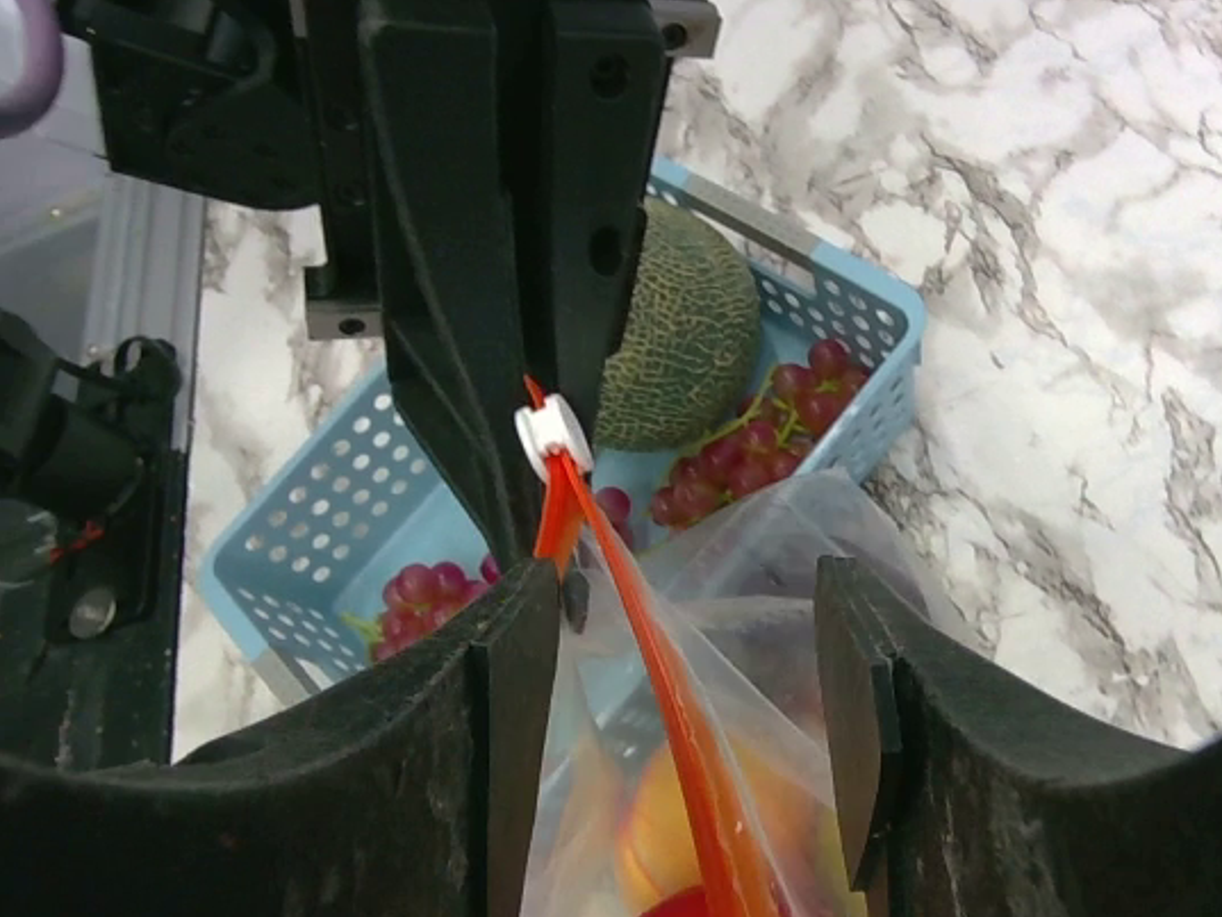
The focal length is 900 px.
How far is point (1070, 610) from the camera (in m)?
0.385
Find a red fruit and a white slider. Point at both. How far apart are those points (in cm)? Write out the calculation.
Red fruit: pixel (831, 353), depth ≈ 43.0 cm
White slider: pixel (549, 428), depth ≈ 17.3 cm
Offset across the image ≈ 9.6 cm
Depth offset = 43.0 - 17.3 = 25.7 cm
Distance = sqrt(offset across the image^2 + depth offset^2) = sqrt(9.6^2 + 25.7^2) = 27.4 cm
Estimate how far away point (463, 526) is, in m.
0.479
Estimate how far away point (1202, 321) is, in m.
0.423
